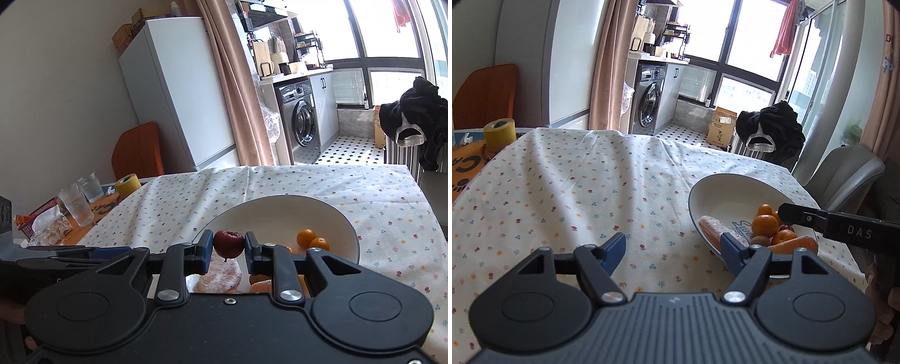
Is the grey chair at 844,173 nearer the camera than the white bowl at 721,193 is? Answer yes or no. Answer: No.
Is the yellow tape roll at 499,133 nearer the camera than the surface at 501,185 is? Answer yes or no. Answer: No.
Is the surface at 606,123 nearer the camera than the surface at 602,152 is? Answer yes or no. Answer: No.
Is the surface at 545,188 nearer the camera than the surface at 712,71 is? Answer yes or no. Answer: Yes.
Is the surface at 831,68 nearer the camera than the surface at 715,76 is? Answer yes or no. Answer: Yes.
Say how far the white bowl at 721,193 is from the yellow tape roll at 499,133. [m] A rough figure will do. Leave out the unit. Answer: 0.44
